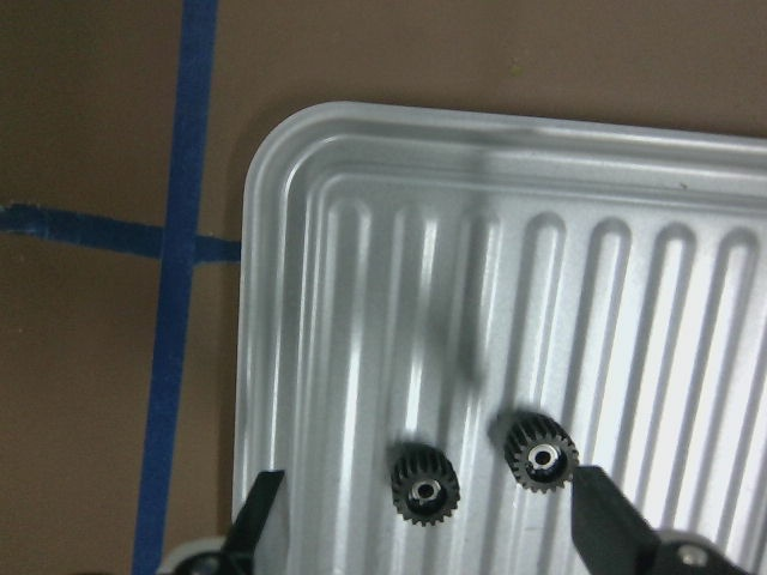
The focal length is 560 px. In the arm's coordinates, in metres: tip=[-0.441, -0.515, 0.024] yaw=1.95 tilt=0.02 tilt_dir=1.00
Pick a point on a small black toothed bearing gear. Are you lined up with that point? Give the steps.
Small black toothed bearing gear: at (424, 482)
Where the gripper would land: (422, 462)
Offset right in the picture: about 0.001 m
Offset up in the picture: about -0.007 m
Picture right, in the arm's axes = (cos(yaw), sin(yaw)) = (cos(1.95), sin(1.95)) = (-0.370, 0.929)
Picture up, in the arm's axes = (-sin(yaw), cos(yaw)) = (-0.929, -0.370)
Move = offset right * picture right + offset up * picture up = 0.001 * (-0.370, 0.929) + (-0.007) * (-0.929, -0.370) = (0.006, 0.004) m
Target = tip + move = (-0.441, -0.515) + (0.006, 0.004) = (-0.435, -0.511) m
Distance to move = sqrt(0.006^2 + 0.004^2) = 0.007 m
Lined up (within 0.02 m)? 0.007 < 0.02, so yes
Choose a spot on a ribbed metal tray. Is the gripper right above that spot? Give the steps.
Ribbed metal tray: at (453, 268)
Where the gripper would land: (422, 462)
Offset right in the picture: about 0.011 m
Offset up in the picture: about 0.060 m
Picture right, in the arm's axes = (cos(yaw), sin(yaw)) = (cos(1.95), sin(1.95)) = (-0.370, 0.929)
Picture up, in the arm's axes = (-sin(yaw), cos(yaw)) = (-0.929, -0.370)
Move = offset right * picture right + offset up * picture up = 0.011 * (-0.370, 0.929) + 0.060 * (-0.929, -0.370) = (-0.060, -0.012) m
Target = tip + move = (-0.441, -0.515) + (-0.060, -0.012) = (-0.501, -0.527) m
Distance to move = sqrt((-0.060)^2 + (-0.012)^2) = 0.061 m
Lined up (within 0.02 m)? 0.061 >= 0.02, so no
